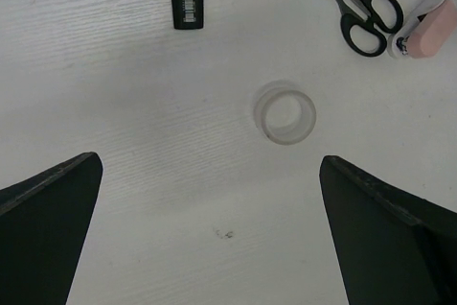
Query: If I flick the pink eraser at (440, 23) sideways toward whichever left-or-right border of the image is farthest, does it go left or right?
Result: left
Query: If this image were split down the middle into two tiles, which tile would lack the pink eraser, left or right?
Result: left
